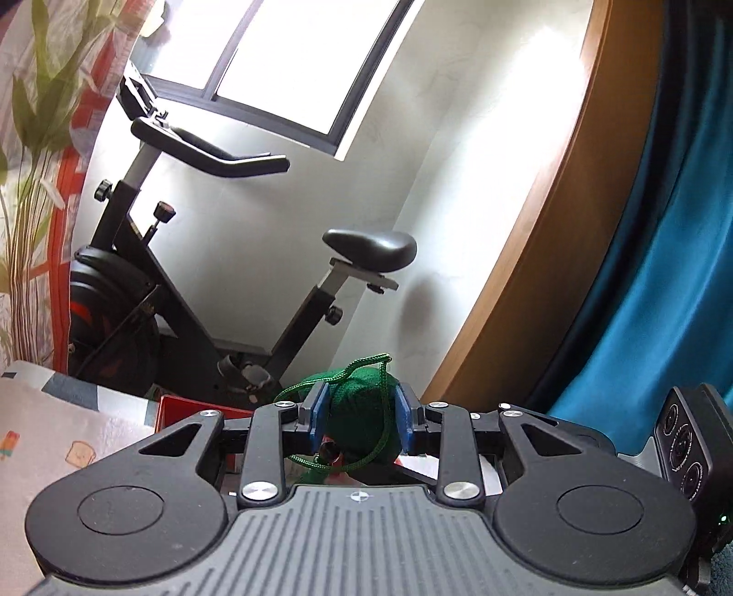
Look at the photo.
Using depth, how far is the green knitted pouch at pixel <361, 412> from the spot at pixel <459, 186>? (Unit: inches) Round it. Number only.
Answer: 36
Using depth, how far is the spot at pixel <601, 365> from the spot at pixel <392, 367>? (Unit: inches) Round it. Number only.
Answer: 24
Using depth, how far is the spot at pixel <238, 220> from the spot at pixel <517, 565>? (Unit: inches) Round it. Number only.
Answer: 44
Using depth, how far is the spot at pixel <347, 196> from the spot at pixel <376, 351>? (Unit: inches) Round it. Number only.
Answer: 21
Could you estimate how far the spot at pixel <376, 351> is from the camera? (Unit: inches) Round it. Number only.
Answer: 43
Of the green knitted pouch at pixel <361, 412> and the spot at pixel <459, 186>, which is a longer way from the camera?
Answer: spot at pixel <459, 186>
